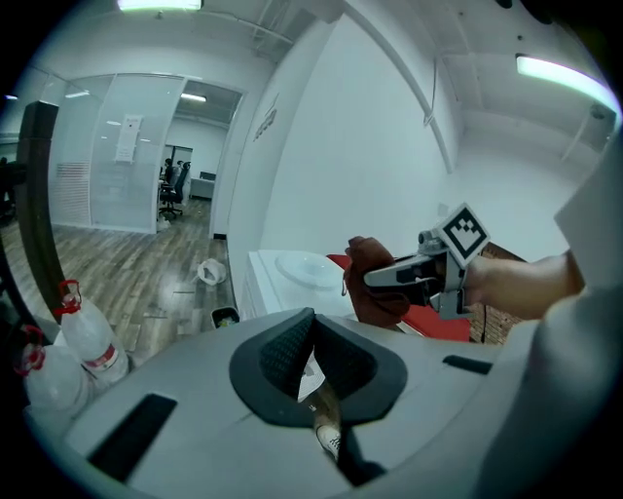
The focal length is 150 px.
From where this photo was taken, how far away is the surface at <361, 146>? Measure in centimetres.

64.5 centimetres

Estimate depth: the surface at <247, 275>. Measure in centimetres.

37.1 centimetres

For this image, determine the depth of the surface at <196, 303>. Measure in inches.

37.6 inches

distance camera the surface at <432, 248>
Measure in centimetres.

17.3 centimetres

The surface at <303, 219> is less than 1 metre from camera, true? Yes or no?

Yes

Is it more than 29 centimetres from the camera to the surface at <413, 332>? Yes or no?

Yes

